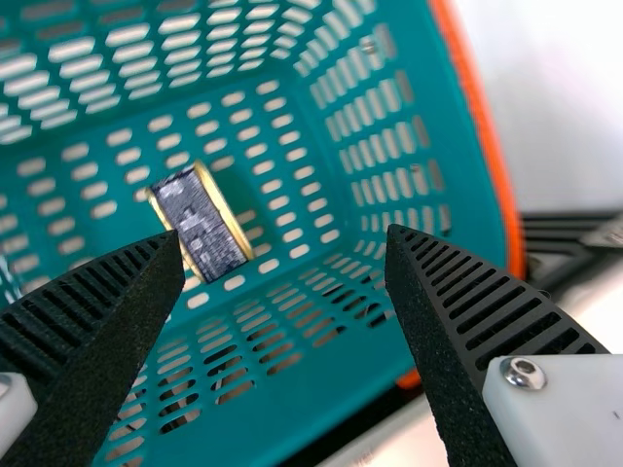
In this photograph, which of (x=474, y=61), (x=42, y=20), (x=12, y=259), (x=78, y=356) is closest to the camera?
(x=78, y=356)

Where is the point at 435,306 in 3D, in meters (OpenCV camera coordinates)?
(0.030, 0.019, 0.091)

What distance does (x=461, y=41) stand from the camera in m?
0.24

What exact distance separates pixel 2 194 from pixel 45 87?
4.46 inches

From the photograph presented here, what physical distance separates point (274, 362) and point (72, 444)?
0.17 metres

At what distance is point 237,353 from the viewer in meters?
0.27

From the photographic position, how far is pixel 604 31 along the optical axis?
0.928 ft

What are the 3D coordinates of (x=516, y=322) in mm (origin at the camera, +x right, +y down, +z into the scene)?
(45, 21, 82)

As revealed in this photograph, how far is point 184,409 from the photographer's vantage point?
0.23m

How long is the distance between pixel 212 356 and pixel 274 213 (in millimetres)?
149

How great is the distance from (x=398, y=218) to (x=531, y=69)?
7.28 inches

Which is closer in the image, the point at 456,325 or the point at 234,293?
the point at 456,325

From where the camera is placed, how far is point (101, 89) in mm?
287

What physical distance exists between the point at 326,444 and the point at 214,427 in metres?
0.07

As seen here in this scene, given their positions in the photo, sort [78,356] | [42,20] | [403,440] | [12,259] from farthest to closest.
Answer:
[12,259], [42,20], [403,440], [78,356]

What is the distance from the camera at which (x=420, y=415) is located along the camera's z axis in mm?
174

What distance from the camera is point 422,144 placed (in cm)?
28.2

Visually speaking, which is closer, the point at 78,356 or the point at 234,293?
the point at 78,356

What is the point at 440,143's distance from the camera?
26.8 centimetres

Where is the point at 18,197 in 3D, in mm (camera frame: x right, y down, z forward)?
(-245, -25, 314)

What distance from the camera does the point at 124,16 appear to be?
0.23m

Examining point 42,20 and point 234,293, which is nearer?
point 42,20

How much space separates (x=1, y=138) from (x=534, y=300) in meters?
0.37
